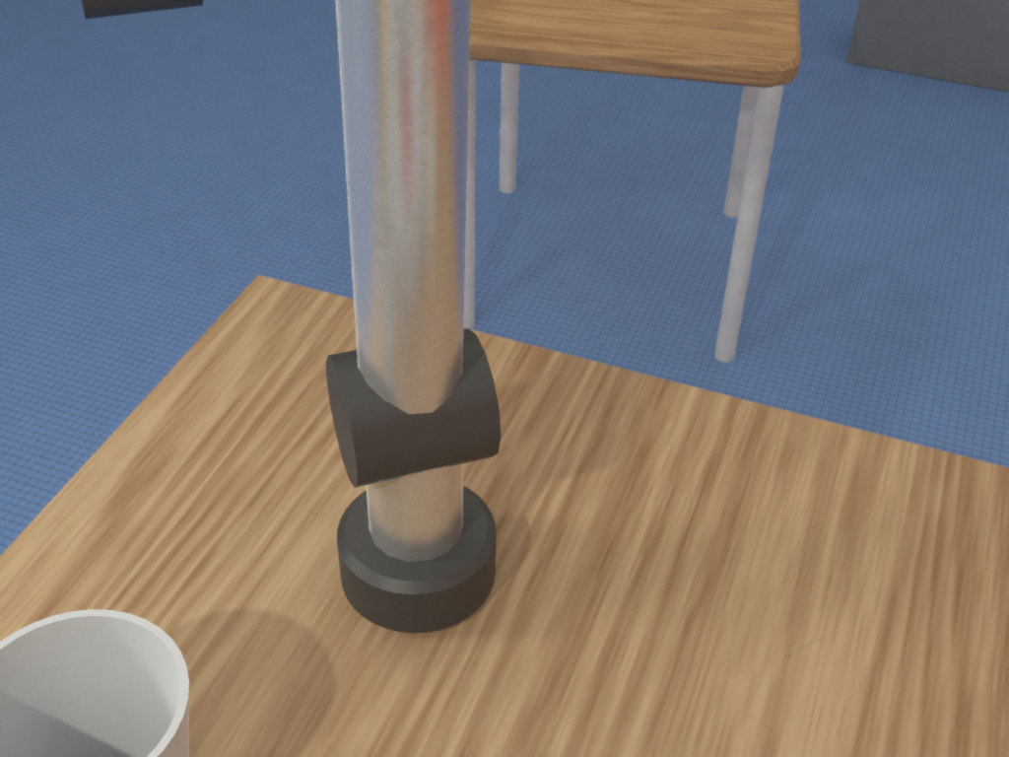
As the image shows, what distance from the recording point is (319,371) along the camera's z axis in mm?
696

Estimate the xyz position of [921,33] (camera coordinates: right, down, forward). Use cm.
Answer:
(80.6, -66.7, 239.2)

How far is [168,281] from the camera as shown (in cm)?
189.1

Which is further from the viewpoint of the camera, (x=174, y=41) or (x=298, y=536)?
(x=174, y=41)

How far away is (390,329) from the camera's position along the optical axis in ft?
1.501

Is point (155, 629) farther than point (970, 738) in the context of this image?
No

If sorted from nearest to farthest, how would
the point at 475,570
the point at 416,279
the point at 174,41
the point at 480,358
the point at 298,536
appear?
the point at 416,279
the point at 480,358
the point at 475,570
the point at 298,536
the point at 174,41

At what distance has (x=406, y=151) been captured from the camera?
402 millimetres

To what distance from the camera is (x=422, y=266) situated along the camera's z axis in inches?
17.19

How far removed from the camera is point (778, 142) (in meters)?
2.244

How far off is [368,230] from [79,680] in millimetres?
207

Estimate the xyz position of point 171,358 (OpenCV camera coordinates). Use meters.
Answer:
(-0.471, -0.029, 1.754)

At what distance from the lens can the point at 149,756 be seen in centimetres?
41.4

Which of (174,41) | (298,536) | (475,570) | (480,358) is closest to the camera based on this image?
(480,358)

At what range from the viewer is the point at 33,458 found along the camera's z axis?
159.7 centimetres

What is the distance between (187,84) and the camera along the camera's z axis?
2.368 meters

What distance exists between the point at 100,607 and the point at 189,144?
1753mm

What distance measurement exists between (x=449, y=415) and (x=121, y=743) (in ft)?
0.609

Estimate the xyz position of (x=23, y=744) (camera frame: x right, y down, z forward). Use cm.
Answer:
(-18.1, 13.8, 46.6)

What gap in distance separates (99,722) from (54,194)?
1.745 meters

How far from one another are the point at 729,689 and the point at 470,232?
4.003 ft

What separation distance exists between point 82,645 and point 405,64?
0.249 m
